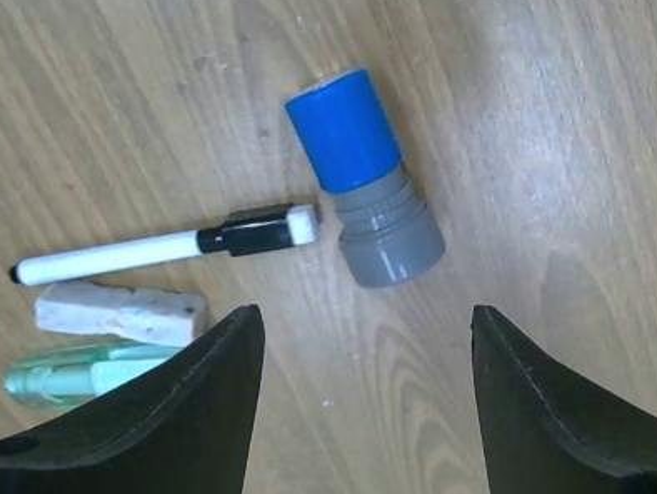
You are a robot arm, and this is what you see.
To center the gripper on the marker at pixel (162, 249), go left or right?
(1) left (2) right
(1)
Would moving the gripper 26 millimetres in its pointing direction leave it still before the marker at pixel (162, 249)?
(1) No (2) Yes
(2)
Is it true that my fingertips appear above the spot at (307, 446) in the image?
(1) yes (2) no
(1)
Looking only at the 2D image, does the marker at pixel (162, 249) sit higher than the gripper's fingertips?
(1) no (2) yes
(2)
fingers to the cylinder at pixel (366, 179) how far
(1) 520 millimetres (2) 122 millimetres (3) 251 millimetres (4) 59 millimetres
(4)
